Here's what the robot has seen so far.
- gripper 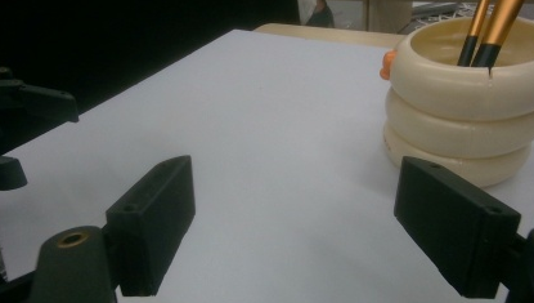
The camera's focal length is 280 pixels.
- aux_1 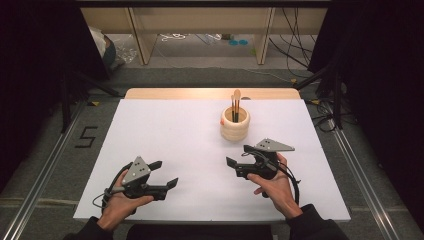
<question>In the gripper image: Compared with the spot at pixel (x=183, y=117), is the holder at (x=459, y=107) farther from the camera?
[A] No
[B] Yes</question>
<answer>[A]</answer>
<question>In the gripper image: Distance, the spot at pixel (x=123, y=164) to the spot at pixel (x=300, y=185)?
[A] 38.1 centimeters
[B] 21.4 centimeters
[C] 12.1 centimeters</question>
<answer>[B]</answer>
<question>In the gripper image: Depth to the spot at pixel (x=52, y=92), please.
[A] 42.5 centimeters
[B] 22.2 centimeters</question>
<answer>[B]</answer>
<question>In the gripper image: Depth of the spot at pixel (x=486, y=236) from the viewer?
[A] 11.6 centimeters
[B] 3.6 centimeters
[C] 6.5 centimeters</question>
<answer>[C]</answer>
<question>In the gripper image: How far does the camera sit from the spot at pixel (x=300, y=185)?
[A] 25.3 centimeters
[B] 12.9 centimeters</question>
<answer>[A]</answer>
